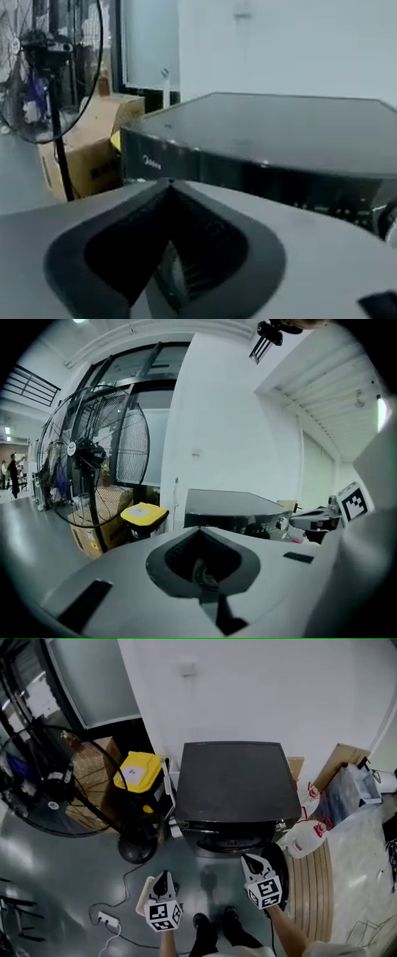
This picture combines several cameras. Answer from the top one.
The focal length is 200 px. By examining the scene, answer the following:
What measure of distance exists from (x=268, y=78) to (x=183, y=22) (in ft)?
1.830

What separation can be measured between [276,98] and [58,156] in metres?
0.957

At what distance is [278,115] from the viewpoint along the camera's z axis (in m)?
0.446

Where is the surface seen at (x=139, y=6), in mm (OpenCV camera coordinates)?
(-527, -1353, 1381)

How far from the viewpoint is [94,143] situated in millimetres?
1207

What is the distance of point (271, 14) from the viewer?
74.1 cm

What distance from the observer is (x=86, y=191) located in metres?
1.251

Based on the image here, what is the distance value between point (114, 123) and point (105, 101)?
240mm

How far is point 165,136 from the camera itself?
34.4 cm

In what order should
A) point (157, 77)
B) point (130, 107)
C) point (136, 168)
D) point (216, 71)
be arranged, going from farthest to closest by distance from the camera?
point (157, 77) > point (130, 107) > point (216, 71) > point (136, 168)

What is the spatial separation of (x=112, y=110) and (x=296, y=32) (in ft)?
4.074

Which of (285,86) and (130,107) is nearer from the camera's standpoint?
(285,86)

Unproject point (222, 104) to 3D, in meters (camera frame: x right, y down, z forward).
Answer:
(0.074, -0.161, 0.584)

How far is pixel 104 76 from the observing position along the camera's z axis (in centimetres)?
147.9

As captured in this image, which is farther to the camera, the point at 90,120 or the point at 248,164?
the point at 90,120

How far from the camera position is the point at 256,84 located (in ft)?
3.055

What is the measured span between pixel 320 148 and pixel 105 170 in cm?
134.4

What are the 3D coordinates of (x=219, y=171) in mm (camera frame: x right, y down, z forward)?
(29, 17, 287)

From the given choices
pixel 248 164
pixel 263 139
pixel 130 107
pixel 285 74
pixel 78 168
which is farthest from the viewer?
pixel 130 107

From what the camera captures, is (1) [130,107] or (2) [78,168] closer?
(2) [78,168]

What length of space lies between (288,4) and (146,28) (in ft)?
4.181

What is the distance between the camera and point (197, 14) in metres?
0.892

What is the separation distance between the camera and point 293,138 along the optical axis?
0.326 m
